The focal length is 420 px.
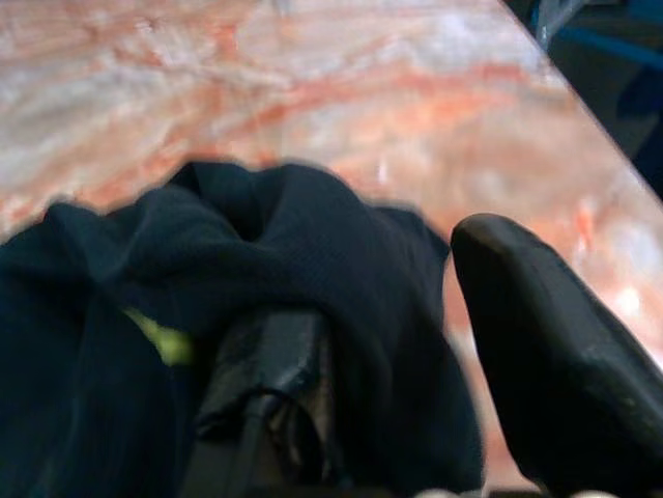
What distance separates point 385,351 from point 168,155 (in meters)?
0.26

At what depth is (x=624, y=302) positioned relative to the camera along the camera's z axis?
0.18 meters

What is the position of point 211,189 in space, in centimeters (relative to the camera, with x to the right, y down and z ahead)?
(-3.4, -1.5, 11.8)

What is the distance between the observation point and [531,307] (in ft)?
0.21

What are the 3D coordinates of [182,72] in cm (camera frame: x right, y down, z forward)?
(-14.0, -16.1, 39.3)

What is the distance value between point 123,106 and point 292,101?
14.3cm

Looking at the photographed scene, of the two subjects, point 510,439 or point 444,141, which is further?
point 444,141

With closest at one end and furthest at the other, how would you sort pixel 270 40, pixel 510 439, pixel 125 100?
pixel 510 439
pixel 125 100
pixel 270 40

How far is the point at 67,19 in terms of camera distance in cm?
55.0

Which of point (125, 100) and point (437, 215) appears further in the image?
point (125, 100)

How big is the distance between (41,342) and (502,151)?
0.874ft

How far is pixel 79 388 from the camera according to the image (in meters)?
0.12

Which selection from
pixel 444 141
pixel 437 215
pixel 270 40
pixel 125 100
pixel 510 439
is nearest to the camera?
pixel 510 439

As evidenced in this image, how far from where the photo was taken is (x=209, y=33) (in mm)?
470

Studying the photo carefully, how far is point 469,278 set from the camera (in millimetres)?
85

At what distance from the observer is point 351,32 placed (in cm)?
45.0

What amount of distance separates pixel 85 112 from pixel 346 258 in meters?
0.36

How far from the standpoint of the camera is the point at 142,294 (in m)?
0.08

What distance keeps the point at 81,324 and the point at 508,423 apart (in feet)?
0.42

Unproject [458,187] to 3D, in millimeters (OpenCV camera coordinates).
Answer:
(75, -33, 249)

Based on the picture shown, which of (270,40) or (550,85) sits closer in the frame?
(550,85)

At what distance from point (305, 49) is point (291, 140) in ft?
0.57

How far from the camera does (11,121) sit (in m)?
0.34
